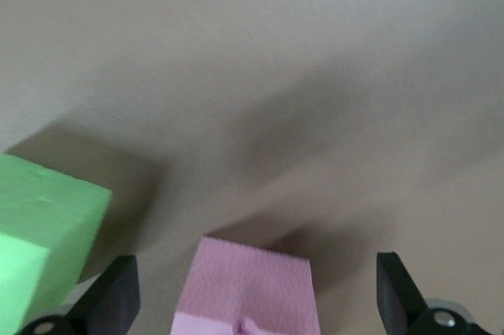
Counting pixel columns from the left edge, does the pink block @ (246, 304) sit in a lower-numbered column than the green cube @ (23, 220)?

No

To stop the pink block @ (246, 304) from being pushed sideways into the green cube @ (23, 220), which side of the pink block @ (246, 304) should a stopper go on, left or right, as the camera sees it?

Left

